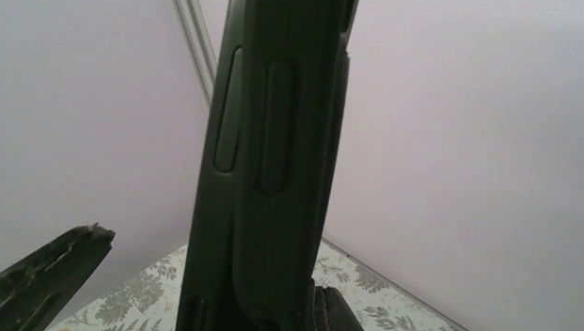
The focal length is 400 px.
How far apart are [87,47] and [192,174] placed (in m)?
0.276

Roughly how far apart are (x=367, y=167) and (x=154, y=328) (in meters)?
0.375

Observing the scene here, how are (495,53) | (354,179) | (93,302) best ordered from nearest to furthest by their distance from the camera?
(495,53) < (354,179) < (93,302)

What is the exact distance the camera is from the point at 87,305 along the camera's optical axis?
26.08 inches

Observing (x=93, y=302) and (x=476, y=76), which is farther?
(x=93, y=302)

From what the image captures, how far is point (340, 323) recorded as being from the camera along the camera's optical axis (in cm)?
7.3

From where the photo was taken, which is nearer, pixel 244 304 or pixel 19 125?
pixel 244 304

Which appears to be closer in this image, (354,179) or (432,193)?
(432,193)

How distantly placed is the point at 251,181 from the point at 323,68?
0.073 ft

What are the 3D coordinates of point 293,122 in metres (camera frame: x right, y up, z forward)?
(0.000, 0.007, 0.066)

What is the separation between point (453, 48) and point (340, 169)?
241mm

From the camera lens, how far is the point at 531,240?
356 mm

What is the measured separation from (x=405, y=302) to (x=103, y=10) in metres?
0.580

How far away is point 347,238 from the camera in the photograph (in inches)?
23.95

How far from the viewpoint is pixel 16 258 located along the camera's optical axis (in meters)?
0.599

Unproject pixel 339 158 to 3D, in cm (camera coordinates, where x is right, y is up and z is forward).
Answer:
(6.2, 0.9, 52.9)

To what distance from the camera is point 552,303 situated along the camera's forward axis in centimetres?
37.0

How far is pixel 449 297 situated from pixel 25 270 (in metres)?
0.491

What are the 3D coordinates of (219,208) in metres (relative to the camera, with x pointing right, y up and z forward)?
(-0.014, -0.008, 0.077)

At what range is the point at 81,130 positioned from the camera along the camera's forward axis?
1.977 feet

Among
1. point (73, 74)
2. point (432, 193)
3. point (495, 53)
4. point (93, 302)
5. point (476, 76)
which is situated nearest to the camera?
point (495, 53)

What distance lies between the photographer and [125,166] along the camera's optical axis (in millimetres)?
663

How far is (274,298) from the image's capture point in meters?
0.074
